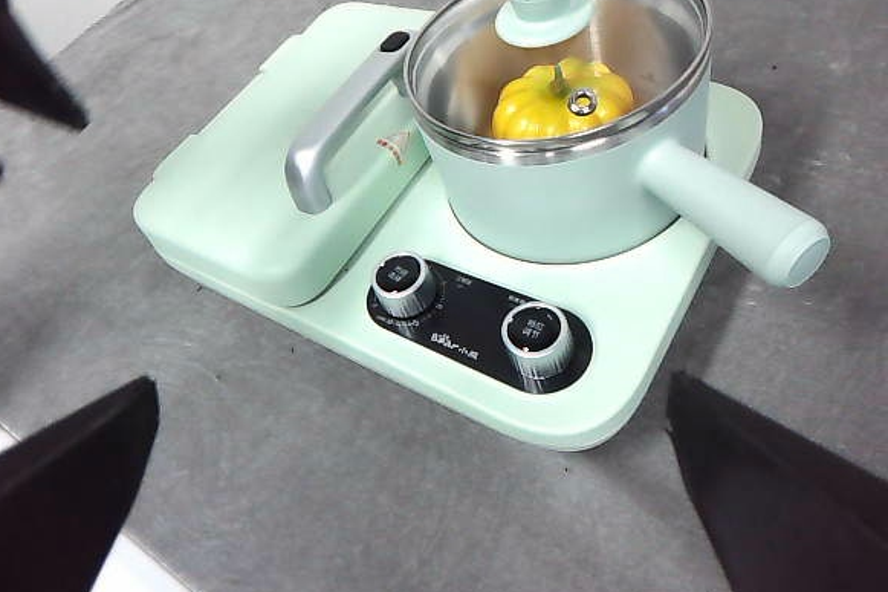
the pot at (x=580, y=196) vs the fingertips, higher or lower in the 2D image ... Higher
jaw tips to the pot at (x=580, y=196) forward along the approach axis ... 21.6 cm
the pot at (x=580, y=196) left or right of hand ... Right
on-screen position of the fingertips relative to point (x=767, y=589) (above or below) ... Above
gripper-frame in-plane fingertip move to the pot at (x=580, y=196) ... Right: 8.2 cm; down: 3.4 cm
